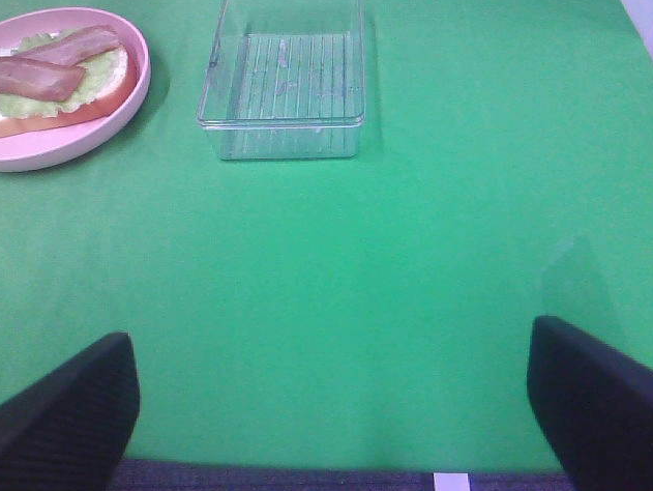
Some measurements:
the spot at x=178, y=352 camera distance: 0.345 m
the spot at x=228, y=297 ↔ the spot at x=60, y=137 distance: 0.226 m
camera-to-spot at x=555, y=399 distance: 0.110 m
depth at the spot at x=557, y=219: 0.388 m
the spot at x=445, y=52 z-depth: 0.495 m
